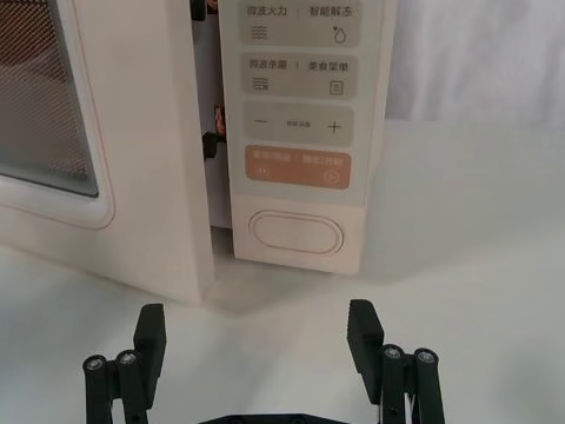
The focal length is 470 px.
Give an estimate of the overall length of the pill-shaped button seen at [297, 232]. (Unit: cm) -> From one end to the other, the pill-shaped button seen at [297, 232] is roughly 5.6 centimetres.
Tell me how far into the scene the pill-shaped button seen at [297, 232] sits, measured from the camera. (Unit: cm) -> From the lens, the pill-shaped button seen at [297, 232] is about 27.8 centimetres away.
